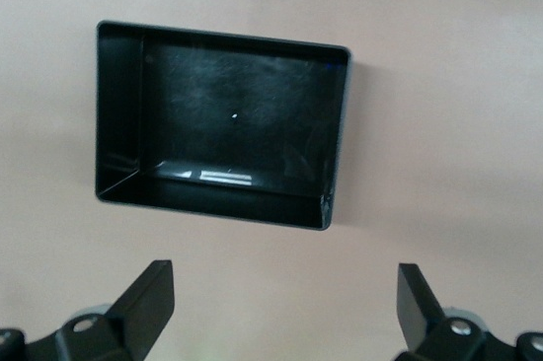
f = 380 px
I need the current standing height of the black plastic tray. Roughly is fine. 0.08 m
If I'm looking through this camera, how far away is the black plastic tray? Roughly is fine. 0.59 m
